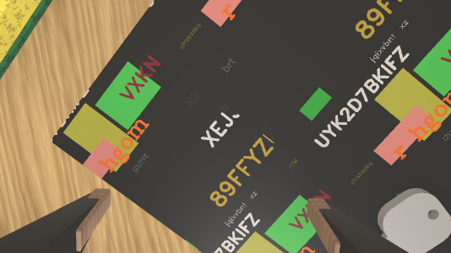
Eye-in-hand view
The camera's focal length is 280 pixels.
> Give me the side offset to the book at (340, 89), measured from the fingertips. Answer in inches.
Right by 1.9 in.
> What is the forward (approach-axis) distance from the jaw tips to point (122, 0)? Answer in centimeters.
About 3.5 cm.
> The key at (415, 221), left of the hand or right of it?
Right.
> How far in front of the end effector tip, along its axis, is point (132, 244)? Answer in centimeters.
About 3.4 cm.
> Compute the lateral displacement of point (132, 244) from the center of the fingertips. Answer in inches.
Left by 1.6 in.
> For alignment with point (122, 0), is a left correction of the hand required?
Yes.
